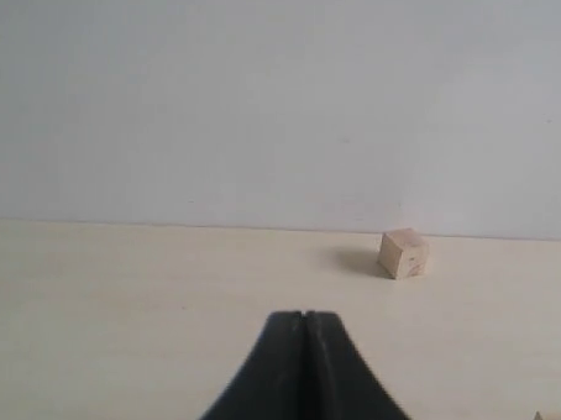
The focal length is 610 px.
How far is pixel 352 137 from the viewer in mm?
693

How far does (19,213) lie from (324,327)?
68.1cm

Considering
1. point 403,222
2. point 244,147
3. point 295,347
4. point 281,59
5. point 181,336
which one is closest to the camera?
point 295,347

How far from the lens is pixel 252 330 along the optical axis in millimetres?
590

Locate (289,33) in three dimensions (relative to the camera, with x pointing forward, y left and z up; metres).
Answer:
(0.623, -0.010, 0.181)

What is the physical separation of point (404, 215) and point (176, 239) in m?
0.281

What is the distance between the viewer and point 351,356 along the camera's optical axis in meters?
0.098

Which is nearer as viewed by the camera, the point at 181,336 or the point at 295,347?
the point at 295,347

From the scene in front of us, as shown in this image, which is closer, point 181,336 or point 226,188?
point 181,336

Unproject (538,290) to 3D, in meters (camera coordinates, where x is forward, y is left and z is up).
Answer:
(0.688, -0.293, -0.092)

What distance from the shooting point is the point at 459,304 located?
0.655m

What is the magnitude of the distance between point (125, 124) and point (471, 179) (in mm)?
411

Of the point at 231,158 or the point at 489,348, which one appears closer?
the point at 489,348

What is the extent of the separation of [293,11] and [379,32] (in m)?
0.094

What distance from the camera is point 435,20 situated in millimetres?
626

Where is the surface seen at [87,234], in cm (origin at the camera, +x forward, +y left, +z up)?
(70.7, 22.1, -2.7)

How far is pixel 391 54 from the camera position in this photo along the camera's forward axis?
2.107ft

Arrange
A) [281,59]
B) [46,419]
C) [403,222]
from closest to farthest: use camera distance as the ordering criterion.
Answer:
[46,419], [281,59], [403,222]

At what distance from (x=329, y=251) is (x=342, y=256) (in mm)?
17

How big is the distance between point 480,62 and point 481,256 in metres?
0.236

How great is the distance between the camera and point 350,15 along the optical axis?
24.29 inches

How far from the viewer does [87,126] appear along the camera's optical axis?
66.4 cm

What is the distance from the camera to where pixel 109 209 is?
2.368 ft
